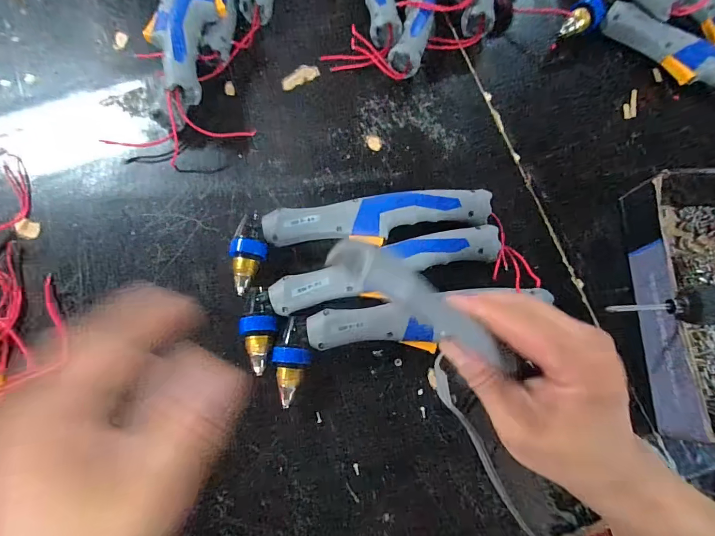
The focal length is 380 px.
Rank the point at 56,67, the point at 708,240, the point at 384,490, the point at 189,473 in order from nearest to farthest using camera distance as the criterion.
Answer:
the point at 189,473, the point at 384,490, the point at 708,240, the point at 56,67

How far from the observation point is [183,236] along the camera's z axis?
1.349ft

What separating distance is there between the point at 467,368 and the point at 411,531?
0.704 ft

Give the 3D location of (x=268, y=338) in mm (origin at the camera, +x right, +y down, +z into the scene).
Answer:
(-85, 67, 360)

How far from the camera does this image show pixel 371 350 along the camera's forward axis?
1.233 ft

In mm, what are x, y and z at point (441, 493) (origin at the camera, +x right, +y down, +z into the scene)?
(76, 205, 345)

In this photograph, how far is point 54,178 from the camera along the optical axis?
16.98 inches

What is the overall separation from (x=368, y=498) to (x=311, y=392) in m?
0.107

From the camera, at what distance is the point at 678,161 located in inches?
16.58

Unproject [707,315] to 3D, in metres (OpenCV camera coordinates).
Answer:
(0.277, 0.038, 0.301)

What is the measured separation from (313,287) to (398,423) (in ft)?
0.504

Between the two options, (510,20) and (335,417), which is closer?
(335,417)

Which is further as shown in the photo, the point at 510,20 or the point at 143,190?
the point at 510,20

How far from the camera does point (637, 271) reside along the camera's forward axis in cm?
38.3

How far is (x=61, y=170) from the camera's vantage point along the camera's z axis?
0.435 m

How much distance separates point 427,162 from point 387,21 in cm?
17.3

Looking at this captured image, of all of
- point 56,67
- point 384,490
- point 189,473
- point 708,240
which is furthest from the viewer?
point 56,67

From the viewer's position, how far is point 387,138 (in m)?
0.435

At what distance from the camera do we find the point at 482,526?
333 mm

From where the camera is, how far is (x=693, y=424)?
0.318 meters

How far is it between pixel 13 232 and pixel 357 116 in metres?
0.401

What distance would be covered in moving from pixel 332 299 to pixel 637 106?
41.6 cm
